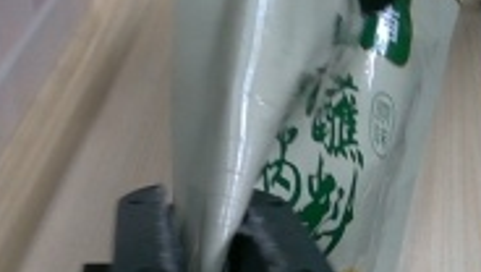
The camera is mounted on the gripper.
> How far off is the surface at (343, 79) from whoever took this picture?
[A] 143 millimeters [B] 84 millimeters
A
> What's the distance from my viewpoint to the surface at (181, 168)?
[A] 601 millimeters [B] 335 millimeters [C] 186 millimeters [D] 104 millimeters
D
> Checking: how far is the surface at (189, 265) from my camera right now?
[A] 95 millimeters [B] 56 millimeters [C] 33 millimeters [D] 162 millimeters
A
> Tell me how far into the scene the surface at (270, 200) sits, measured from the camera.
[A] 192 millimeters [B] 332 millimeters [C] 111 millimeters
C
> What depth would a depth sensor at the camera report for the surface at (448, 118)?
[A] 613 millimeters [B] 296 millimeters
B
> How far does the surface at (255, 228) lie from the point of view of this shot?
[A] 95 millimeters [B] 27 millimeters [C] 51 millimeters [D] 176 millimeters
A
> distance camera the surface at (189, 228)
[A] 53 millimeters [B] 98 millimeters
B
